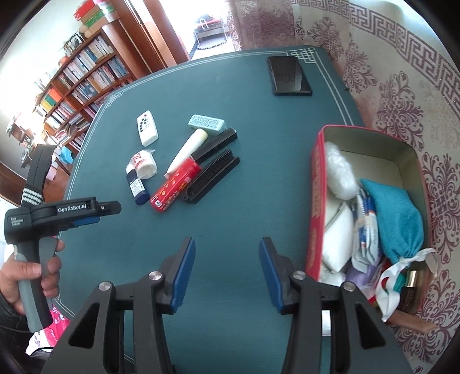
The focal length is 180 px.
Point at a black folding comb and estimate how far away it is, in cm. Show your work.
Position in the image: (222, 164)
Opposite edges: (184, 200), (232, 155)
Size in pixels = √((232 − 184)² + (200 − 155)²) = 66 px
Physical size ≈ 9.6 cm
Distance = focal length × physical size ÷ size in pixels = 180 × 9.6 ÷ 66 = 26.2 cm
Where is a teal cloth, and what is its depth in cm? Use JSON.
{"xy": [227, 327], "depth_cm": 19.0}
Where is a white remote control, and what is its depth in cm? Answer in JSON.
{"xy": [146, 124], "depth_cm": 34.5}
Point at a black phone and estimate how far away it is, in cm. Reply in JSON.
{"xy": [288, 77], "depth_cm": 29.6}
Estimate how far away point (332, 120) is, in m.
0.25
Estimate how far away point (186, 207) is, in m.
0.27
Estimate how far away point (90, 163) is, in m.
0.39
